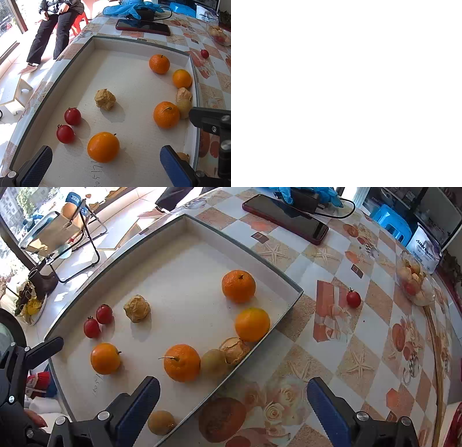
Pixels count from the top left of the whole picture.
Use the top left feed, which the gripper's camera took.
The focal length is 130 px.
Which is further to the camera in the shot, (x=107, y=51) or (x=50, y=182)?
(x=107, y=51)

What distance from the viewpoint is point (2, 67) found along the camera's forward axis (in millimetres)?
1159

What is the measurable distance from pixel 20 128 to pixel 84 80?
5.53 inches

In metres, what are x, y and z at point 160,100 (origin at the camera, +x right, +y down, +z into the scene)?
(0.071, 0.010, 0.192)

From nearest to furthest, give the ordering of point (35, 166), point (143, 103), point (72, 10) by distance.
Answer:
point (35, 166) < point (143, 103) < point (72, 10)

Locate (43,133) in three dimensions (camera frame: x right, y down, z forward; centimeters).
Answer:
(-10.7, 5.7, 16.2)

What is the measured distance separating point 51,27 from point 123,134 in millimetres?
1401

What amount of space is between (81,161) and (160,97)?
0.148m

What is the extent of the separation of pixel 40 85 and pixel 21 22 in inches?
76.20

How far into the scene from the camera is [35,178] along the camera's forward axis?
0.196 feet

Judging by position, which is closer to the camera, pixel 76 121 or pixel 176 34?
pixel 76 121

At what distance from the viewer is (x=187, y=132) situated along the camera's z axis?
153 mm

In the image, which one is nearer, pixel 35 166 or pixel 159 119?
pixel 35 166

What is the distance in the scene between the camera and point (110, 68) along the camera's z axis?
237mm

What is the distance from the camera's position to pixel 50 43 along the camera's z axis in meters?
1.394

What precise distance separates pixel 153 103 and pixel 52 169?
172 millimetres

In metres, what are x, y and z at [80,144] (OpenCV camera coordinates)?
(-0.045, 0.065, 0.153)

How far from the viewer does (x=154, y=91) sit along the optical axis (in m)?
0.203

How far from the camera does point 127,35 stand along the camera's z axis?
0.322m

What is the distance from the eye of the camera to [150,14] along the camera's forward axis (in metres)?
0.370

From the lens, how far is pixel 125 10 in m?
0.384

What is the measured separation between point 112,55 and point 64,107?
14.6 cm

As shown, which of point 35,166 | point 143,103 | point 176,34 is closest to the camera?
point 35,166
